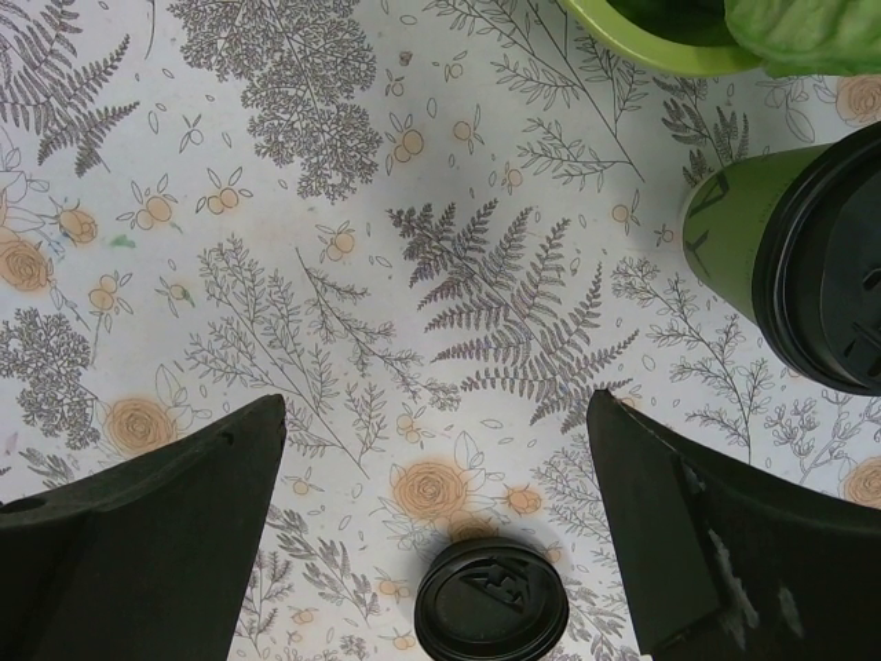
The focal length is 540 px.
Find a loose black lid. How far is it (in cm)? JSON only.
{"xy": [492, 601], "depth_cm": 33.1}
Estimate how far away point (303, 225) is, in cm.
27.3
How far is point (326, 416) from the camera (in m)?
0.308
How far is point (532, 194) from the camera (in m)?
0.268
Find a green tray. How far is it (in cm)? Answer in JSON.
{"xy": [647, 42], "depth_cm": 17.4}
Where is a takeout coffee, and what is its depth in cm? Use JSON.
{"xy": [805, 262], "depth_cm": 16.0}
